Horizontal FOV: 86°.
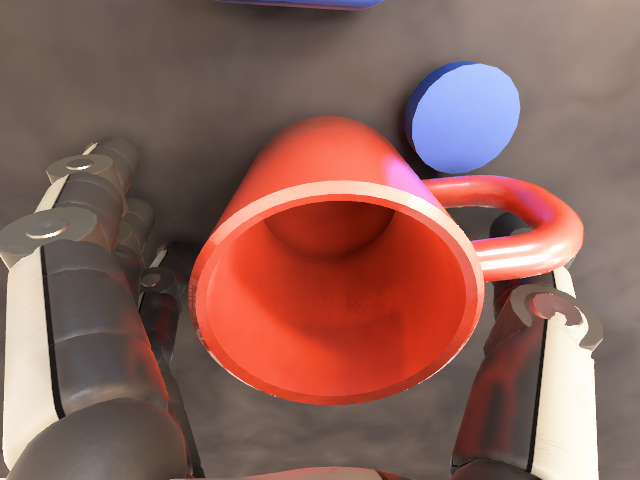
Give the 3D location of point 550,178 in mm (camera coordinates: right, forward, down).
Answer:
(94, 139, -25)

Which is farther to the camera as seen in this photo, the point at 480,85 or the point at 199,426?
the point at 199,426

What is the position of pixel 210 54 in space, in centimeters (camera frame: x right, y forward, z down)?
(-3.7, 11.5, -6.3)

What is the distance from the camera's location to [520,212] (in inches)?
4.10

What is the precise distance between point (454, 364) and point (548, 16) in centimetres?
16.9

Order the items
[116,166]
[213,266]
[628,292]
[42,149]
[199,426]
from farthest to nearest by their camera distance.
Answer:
[199,426]
[628,292]
[42,149]
[116,166]
[213,266]

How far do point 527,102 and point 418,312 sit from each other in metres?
0.088

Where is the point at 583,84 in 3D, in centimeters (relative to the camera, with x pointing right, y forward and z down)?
(9.3, 12.1, -5.5)

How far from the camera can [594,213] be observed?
14.8 centimetres

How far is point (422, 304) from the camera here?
0.334ft

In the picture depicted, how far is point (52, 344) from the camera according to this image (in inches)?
1.85

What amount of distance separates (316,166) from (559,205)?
0.230 ft

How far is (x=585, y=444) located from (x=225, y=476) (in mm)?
275

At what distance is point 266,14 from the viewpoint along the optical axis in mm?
110

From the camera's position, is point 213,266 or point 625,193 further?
point 625,193

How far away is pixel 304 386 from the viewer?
97 mm

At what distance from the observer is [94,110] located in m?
0.124

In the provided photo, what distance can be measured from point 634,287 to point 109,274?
8.76 inches

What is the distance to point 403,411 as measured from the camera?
0.726 feet

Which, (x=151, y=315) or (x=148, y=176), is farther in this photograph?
(x=148, y=176)

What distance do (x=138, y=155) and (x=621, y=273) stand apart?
0.718ft

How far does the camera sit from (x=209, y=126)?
0.418 feet

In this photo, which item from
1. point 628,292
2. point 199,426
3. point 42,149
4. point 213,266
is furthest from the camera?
point 199,426
